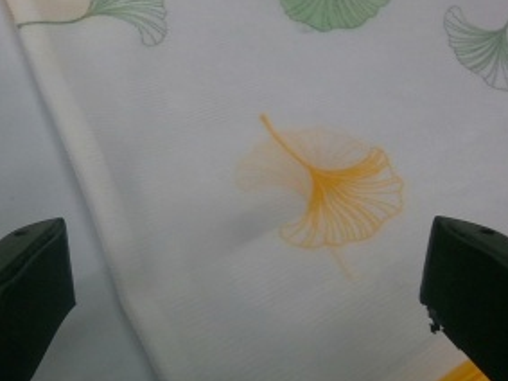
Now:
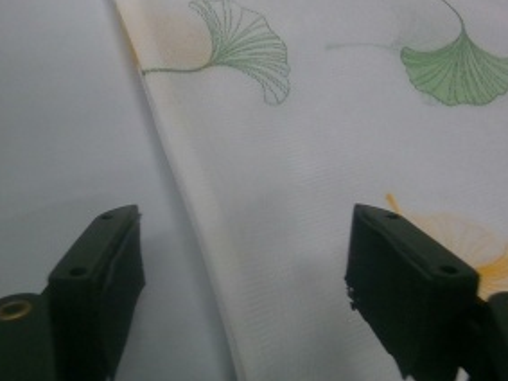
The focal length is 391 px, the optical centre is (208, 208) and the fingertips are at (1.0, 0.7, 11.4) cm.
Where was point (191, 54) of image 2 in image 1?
[68, 7]
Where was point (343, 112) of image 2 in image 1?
[219, 46]
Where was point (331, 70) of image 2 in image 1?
[207, 9]
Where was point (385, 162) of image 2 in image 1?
[258, 87]
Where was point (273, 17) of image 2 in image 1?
out of view
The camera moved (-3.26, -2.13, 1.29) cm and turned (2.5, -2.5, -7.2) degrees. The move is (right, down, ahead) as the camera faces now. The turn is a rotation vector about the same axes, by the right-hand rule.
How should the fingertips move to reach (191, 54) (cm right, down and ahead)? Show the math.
Same point in image 1: (68, 7)
Lens distortion: small
Corrected for the turn = (68, 7) rotated by (-2.5, 2.5, 7.2) degrees = (114, 16)
Shift in x = 114 − 191 = -77 px
Pixels from centre = 114 − 208 = -94 px
Depth = (focal length × move right − pixels from centre × move ahead) / shift = (391 × (-3.26) − (-94) × 1.29) / (-77) = (-1274.66 − (-121.26)) / (-77) = -1153.4 / (-77) = 15.0 cm
Right of the camera = (x − centre x) × depth / focal length = (191 − 208) × 15.0 / 391 = -0.7 cm
Down from the camera = (y − centre y) × depth / focal length = (54 − 208) × 15.0 / 391 = -5.9 cm
From the fingertips = (right, down, depth) − fingertips = (-0.7, -5.9, 15.0) − (1.0, 0.7, 11.4) = (-1.7, -6.6, 3.6) cm
Between the fingers? no
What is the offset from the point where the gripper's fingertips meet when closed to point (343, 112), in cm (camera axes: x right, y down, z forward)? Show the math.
Same point in image 1: (219, 46)
Lens distortion: small
Corrected for the turn = (219, 46) rotated by (-2.5, 2.5, 7.2) degrees = (255, 69)
Shift in x = 255 − 343 = -88 px
Pixels from centre = 255 − 208 = 47 px
Depth = (focal length × move right − pixels from centre × move ahead) / shift = (391 × (-3.26) − 47 × 1.29) / (-88) = (-1274.66 − 60.63) / (-88) = -1335.29 / (-88) = 15.2 cm
Right of the camera = (x − centre x) × depth / focal length = (343 − 208) × 15.2 / 391 = 5.2 cm
Down from the camera = (y − centre y) × depth / focal length = (112 − 208) × 15.2 / 391 = -3.7 cm
From the fingertips = (right, down, depth) − fingertips = (5.2, -3.7, 15.2) − (1.0, 0.7, 11.4) = (4.2, -4.4, 3.8) cm
Between the fingers? no
